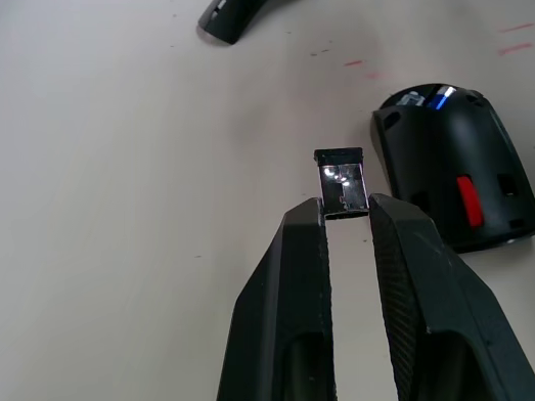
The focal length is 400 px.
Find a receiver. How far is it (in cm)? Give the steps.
Location: (343, 183)
Edges: (321, 185), (363, 180)
Size in pixels = sqrt((363 - 321)^2 + (185 - 180)^2) = 42 px
Physical size ≈ 1.2 cm
Depth = focal length * physical size / size in pixels = 400 * 1.2 / 42 = 11.4 cm
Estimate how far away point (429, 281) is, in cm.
6.6
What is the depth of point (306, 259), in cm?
7.3
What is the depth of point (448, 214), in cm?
16.6
